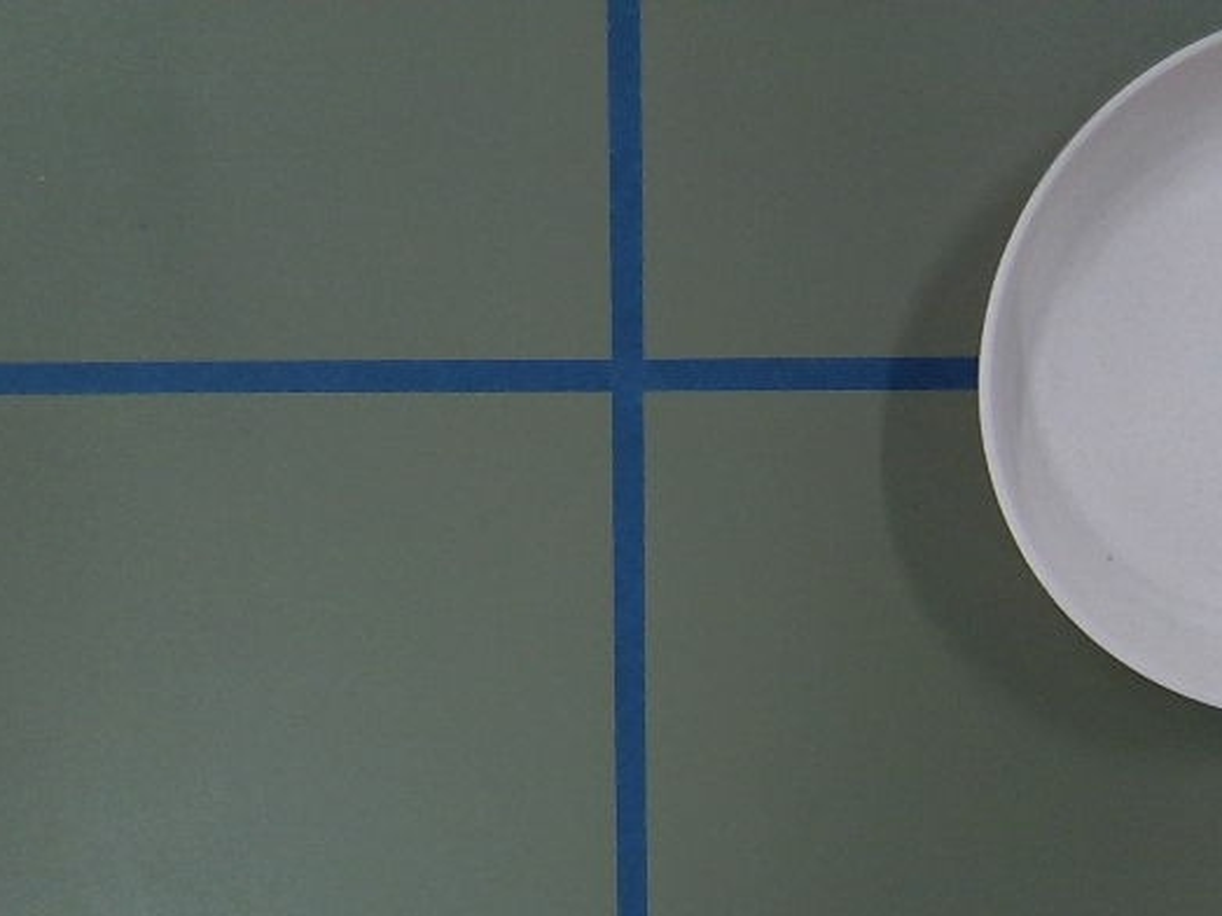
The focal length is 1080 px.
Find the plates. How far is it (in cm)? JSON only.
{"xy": [1209, 349], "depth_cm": 30.6}
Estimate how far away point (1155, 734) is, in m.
0.330
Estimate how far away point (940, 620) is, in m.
0.329
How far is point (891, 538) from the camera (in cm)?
32.5
